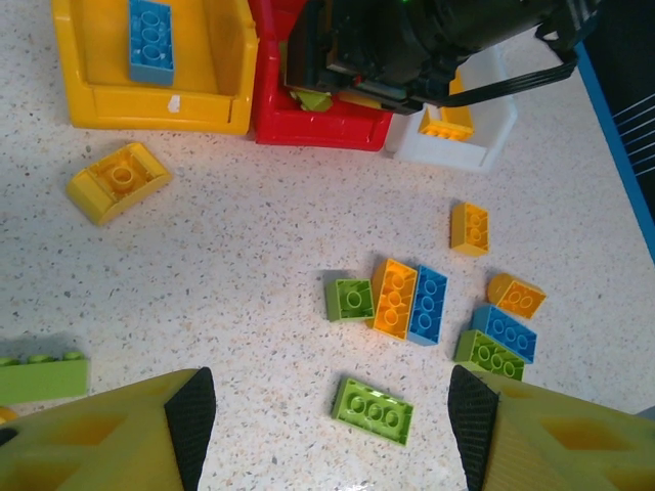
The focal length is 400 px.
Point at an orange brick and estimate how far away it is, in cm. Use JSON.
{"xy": [447, 123], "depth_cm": 40.9}
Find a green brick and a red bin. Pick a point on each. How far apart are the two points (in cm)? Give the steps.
Green brick: pixel (41, 376), depth ≈ 20.7 cm
Red bin: pixel (322, 127), depth ≈ 33.0 cm
Difference across the image ≈ 22.2 cm
Depth difference = 33.0 - 20.7 = 12.3 cm
Total distance = √(difference across the image² + depth difference²) = √(22.2² + 12.3²) = 25.4 cm
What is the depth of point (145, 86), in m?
0.311
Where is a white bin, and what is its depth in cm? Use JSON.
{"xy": [461, 155], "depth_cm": 39.9}
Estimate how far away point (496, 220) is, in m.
0.452
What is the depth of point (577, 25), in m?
0.179
